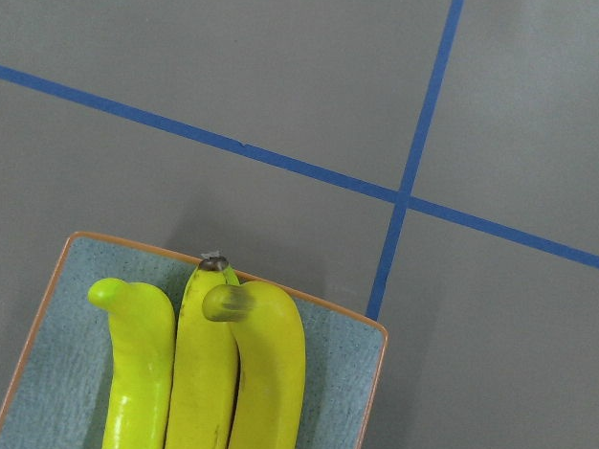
From where this photo was taken, how far away is the point at [456, 435] (metres)? Reply in plain English.
Answer:
I'd estimate 0.344 meters.
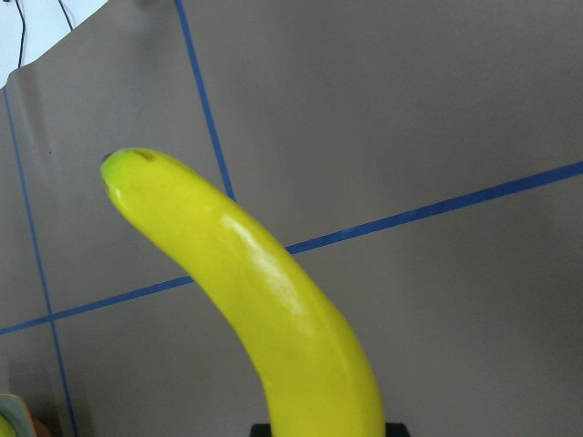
From where this photo was taken, how far away is the point at [463, 113] (metres)? Reply in plain English.
Answer:
I'd estimate 0.368 meters.
